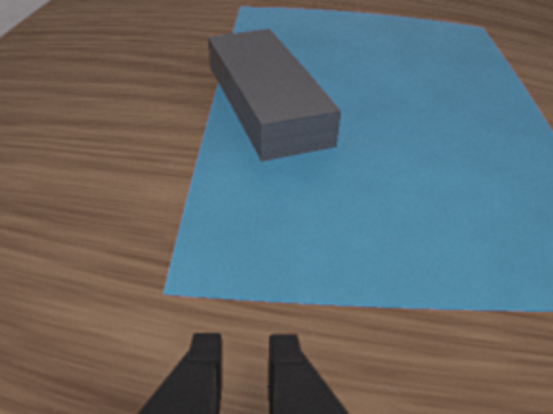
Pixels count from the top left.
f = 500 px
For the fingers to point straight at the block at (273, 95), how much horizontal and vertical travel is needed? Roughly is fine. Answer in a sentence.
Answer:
Getting the TCP in line with the block at (273, 95) takes 0.02 metres to the right and 0.08 metres up.
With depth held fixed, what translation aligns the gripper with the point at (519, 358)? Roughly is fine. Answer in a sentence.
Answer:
The sideways and vertical offset from the gripper's axis to the point at (519, 358) is 0.13 metres to the right and 0.04 metres down.
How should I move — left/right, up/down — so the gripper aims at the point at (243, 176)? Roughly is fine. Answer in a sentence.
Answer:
Pointing the fingers straight at the point at (243, 176) calls for a shift of 0.00 metres to the left and 0.03 metres up.
